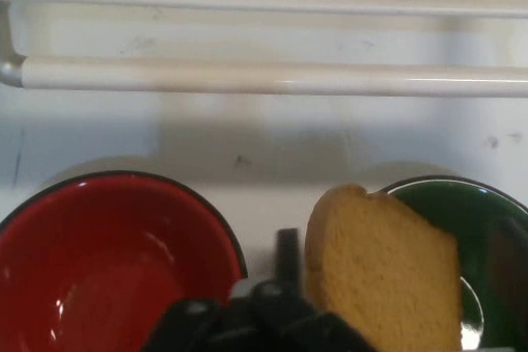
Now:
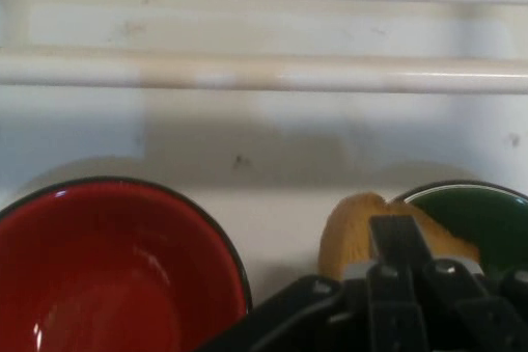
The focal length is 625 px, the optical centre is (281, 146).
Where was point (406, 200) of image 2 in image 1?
[388, 193]
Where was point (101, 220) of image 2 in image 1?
[115, 209]
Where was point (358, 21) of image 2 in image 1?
[350, 33]
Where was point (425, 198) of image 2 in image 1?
[406, 191]
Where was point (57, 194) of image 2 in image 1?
[79, 185]
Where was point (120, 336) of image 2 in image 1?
[132, 313]
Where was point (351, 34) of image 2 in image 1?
[343, 46]
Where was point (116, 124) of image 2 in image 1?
[129, 126]
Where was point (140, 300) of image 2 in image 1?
[150, 281]
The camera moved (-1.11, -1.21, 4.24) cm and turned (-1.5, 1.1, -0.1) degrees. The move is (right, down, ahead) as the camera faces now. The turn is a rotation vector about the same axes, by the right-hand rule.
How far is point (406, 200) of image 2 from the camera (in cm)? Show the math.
Same point in image 1: (388, 193)
Lens distortion: small
Without the rotation = (388, 193) rotated by (1.5, -1.1, 0.1) degrees = (375, 177)
Disparity in x = 375 - 406 = -31 px
Pixels from centre = 375 - 281 = 94 px
Depth = (focal length × move right - pixels from centre × move ahead) / disparity = (625 × (-1.11) - 94 × 4.24) / (-31) = (-693.75 - 398.56) / (-31) = -1092.31 / (-31) = 35.2 cm
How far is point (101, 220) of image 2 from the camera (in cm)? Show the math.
Same point in image 1: (115, 209)
Lens distortion: small
Without the rotation = (115, 209) rotated by (1.5, -1.1, 0.1) degrees = (102, 192)
Disparity in y = 192 - 220 = -28 px
Pixels from centre = 192 - 146 = 46 px
Depth = (focal length × move down - pixels from centre × move ahead) / disparity = (625 × (-1.21) - 46 × 4.24) / (-28) = (-756.25 - 195.04) / (-28) = -951.29 / (-28) = 34.0 cm
